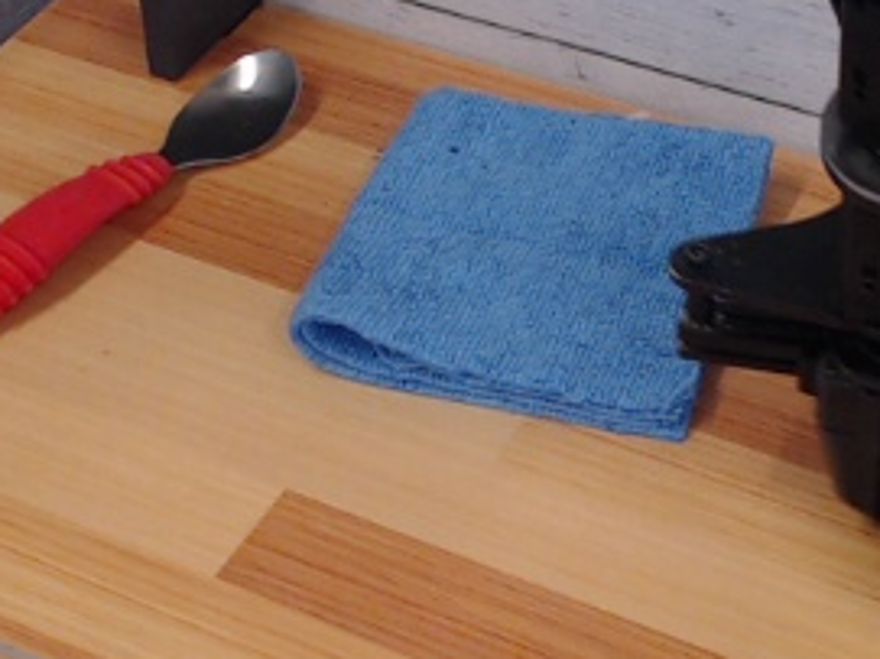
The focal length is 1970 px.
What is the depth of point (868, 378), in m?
0.413
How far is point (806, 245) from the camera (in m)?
0.413
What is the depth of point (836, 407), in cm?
41.8
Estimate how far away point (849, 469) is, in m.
0.434
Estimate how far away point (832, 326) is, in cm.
41.3
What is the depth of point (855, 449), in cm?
42.8
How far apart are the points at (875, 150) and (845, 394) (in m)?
0.066
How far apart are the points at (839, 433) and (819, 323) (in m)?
0.026
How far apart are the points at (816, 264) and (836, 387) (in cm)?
2.6
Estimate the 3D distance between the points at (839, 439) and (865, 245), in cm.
5.9
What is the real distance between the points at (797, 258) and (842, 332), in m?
0.018
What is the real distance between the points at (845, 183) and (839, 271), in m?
0.031
